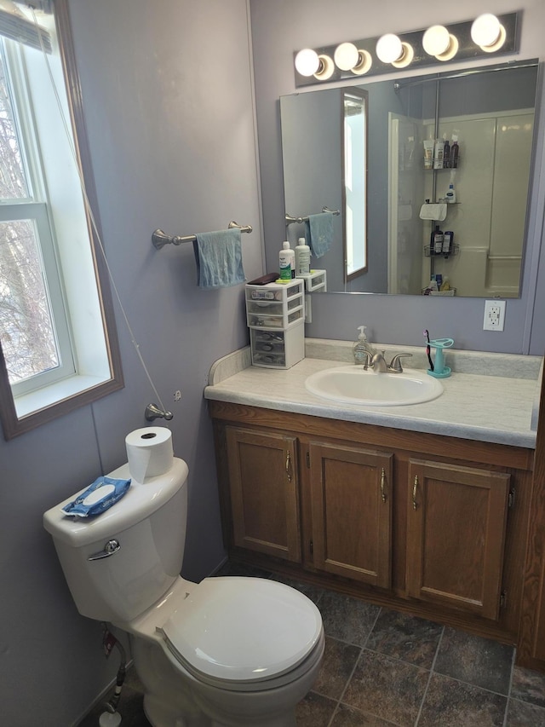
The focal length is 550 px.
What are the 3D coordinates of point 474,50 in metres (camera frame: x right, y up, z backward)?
(0.69, 1.06, -1.88)

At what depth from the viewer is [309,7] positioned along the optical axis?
210cm

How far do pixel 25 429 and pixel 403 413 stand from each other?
1128 millimetres

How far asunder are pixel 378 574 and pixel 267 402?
0.75m

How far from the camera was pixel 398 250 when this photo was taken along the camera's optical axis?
2182 millimetres

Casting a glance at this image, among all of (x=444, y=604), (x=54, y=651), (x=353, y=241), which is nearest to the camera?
(x=54, y=651)

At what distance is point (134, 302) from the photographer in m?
1.75

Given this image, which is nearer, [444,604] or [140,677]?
[140,677]

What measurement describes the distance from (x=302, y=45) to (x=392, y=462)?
162cm

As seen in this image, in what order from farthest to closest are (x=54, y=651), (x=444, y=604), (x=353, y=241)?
(x=353, y=241) > (x=444, y=604) > (x=54, y=651)

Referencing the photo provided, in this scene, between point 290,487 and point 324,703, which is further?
point 290,487

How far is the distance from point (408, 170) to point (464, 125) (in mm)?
238

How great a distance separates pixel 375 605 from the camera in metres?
2.11

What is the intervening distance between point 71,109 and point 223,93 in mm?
790

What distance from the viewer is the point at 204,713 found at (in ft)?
4.87

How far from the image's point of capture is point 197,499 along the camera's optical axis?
2160mm

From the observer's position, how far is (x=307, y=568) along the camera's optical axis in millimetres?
2203

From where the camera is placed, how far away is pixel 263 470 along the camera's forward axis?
2.15 meters

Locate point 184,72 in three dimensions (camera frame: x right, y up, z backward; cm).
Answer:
(-30, 99, -188)

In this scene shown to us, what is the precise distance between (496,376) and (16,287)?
1661 millimetres

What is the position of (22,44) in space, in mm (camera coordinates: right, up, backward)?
(-630, 803, -1394)

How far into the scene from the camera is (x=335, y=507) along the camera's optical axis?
6.68 ft

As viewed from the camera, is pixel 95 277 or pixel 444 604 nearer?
pixel 95 277
